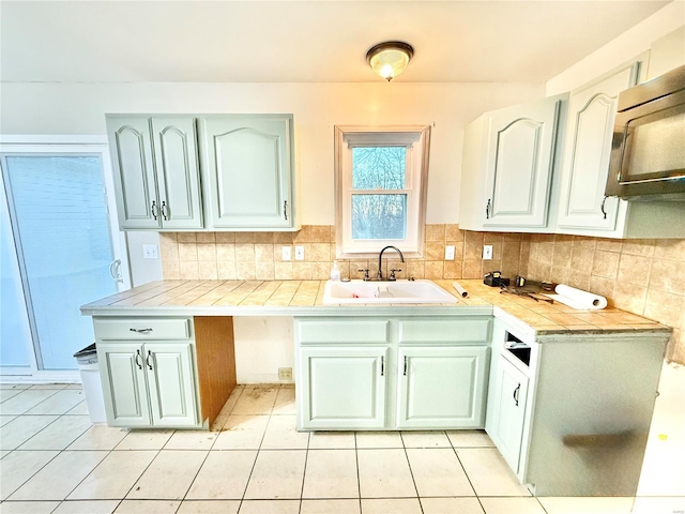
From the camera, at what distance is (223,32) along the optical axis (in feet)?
4.69

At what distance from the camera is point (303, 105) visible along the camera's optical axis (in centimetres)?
198

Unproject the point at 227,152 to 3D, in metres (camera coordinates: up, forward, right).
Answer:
(0.68, 1.75, -0.75)

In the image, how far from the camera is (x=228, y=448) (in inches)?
64.7

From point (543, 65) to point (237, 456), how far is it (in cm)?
312

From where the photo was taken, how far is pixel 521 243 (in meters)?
2.12

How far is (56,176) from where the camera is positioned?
82.3 inches

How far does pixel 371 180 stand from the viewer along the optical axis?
82.2 inches

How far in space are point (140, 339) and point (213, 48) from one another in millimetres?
1775

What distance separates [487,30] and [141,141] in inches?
83.7

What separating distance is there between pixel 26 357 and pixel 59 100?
2.13 metres

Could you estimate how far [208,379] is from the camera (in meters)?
1.78

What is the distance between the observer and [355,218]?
2129 millimetres

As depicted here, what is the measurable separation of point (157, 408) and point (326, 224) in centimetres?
164

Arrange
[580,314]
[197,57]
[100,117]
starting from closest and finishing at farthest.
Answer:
[580,314] < [197,57] < [100,117]

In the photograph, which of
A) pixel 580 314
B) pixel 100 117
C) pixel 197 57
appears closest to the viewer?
pixel 580 314

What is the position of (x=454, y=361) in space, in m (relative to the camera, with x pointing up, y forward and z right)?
(-0.62, 1.60, 0.67)

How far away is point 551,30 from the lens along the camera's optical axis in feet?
4.62

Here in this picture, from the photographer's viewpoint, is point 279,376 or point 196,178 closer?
point 196,178

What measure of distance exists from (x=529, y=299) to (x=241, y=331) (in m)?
2.10

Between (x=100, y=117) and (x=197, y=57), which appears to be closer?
(x=197, y=57)

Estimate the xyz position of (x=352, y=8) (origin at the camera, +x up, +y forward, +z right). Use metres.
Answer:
(1.16, 1.25, 0.05)

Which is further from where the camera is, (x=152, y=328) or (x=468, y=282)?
(x=468, y=282)
